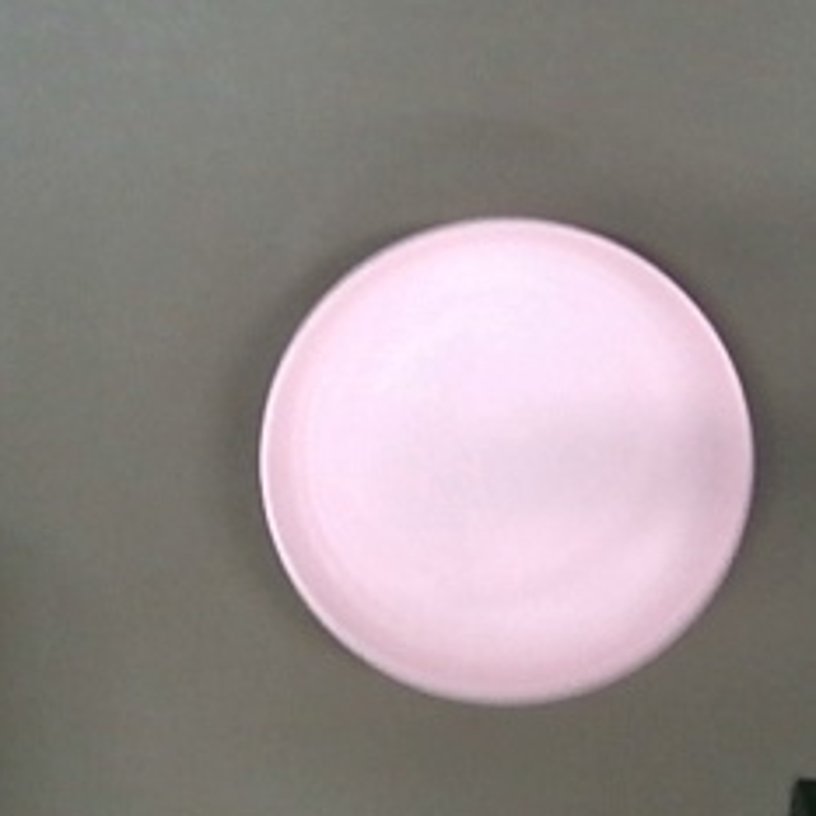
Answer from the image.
To pick up the pink plate, how wide is it across? (Unit: cm)
Answer:
20.3
How much distance separates the camera from the pink plate? (Unit: cm)
Answer:
57.3
